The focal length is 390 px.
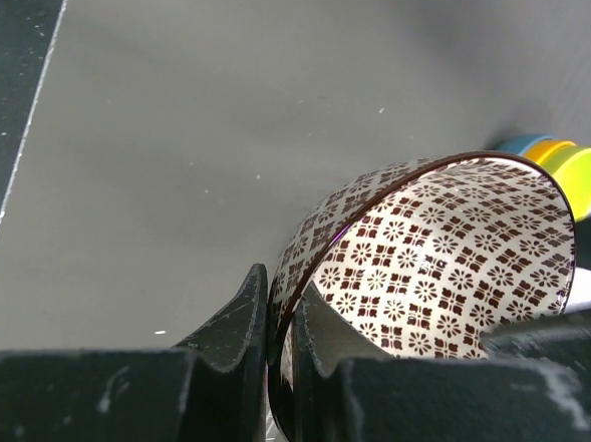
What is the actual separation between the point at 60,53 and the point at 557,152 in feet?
1.332

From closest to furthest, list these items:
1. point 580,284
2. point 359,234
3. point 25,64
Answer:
1. point 359,234
2. point 25,64
3. point 580,284

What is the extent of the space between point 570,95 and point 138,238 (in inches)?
20.08

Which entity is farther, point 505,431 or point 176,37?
point 176,37

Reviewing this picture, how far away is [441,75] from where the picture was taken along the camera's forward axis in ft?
1.119

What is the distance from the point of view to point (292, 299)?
103mm

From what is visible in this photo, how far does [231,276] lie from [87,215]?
0.117 m

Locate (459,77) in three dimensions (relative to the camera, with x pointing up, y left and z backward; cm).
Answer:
(13.0, -14.8, -35.4)

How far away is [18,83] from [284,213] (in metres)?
0.189

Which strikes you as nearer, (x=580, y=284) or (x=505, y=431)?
(x=505, y=431)

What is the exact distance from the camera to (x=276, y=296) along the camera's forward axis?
0.115 metres

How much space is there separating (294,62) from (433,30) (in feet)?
0.433

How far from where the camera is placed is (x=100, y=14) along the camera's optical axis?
0.649 feet

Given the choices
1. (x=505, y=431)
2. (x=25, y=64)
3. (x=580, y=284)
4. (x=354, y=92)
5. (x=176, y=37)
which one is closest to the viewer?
(x=505, y=431)

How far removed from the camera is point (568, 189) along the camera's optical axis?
420 mm

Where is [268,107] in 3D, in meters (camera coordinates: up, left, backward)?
(0.077, 0.019, -0.268)

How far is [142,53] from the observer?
0.706 ft

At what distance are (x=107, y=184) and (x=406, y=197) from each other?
176 mm

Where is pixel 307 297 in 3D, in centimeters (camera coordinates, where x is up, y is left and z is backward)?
(-2.1, -0.3, -11.0)

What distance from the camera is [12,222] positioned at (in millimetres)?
217

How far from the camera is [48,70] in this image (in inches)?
7.73

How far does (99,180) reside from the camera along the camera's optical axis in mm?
232

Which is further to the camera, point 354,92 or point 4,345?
point 354,92
